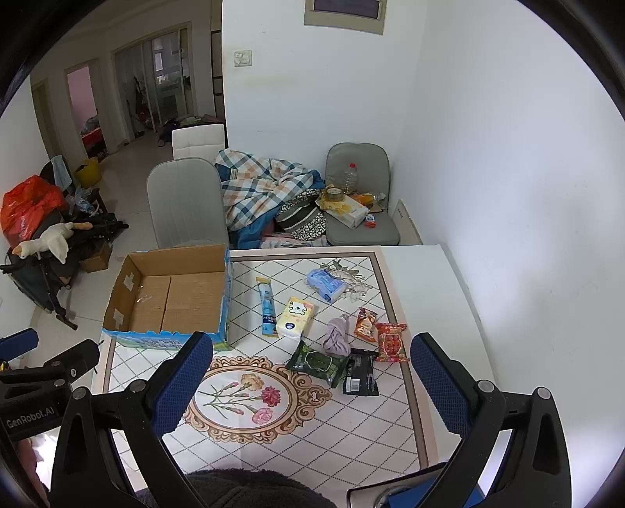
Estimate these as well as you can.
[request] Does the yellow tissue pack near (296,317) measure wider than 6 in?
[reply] No
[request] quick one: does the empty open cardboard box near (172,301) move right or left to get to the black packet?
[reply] Right
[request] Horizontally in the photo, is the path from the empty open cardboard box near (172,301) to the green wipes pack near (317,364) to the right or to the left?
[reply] Right
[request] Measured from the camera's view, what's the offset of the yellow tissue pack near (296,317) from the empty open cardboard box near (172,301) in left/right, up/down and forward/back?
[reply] 13.8 in to the right, 0.8 in down, 1.4 in back
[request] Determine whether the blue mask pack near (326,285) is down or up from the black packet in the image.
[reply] Up
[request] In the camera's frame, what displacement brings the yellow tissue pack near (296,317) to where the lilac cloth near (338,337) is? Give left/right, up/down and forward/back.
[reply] 3.8 in to the right, 1.7 in down, 0.8 in back
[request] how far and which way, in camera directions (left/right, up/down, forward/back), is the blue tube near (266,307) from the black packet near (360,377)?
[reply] 8.8 in to the left, 5.8 in up, 3.9 in forward
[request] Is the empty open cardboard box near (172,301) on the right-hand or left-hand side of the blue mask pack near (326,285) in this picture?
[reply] Left
